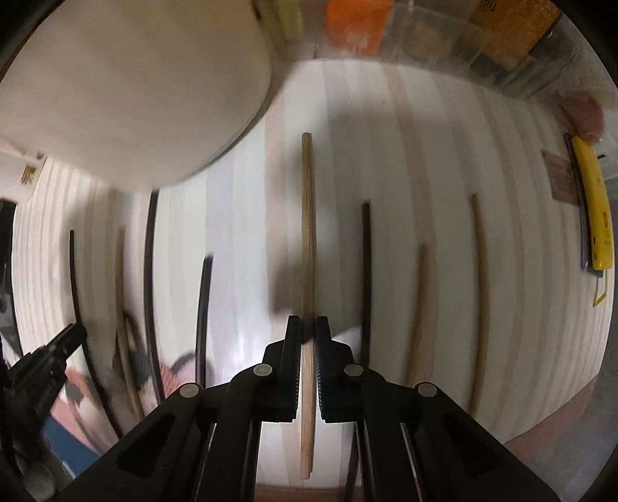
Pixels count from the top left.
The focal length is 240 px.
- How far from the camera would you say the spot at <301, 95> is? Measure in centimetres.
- ~13.6 centimetres
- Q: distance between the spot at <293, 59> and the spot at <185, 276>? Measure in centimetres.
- ~18.2 centimetres
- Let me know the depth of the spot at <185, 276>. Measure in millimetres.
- ~143 millimetres
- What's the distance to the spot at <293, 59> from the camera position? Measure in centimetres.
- ~13.5 centimetres
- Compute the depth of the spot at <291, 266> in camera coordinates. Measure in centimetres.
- ~13.6 centimetres
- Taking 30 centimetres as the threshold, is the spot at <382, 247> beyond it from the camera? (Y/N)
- N
